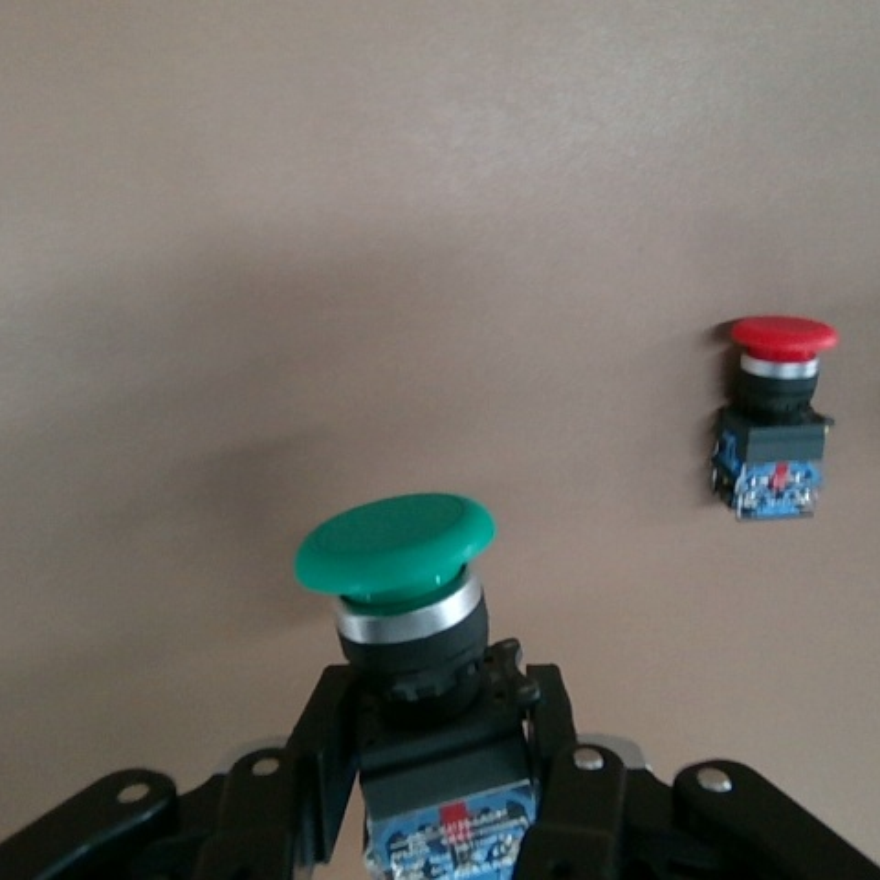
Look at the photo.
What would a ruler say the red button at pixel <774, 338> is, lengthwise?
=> 36 mm.
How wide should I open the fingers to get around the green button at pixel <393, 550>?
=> 37 mm.
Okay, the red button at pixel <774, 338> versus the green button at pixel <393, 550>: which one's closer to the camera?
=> The green button.
